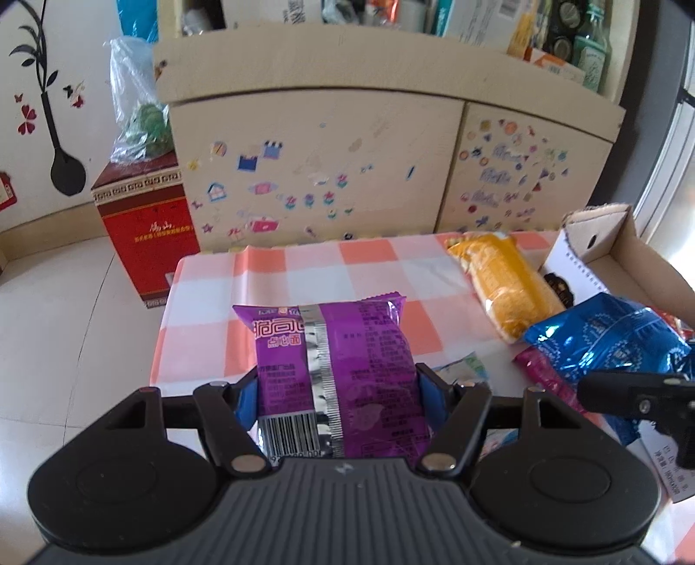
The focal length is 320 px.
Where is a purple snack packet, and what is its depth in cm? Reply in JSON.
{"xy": [339, 391], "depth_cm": 12.0}
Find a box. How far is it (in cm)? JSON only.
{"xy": [141, 203], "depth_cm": 43.1}
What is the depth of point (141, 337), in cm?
54.4
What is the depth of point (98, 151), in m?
0.588
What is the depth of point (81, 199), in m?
0.663
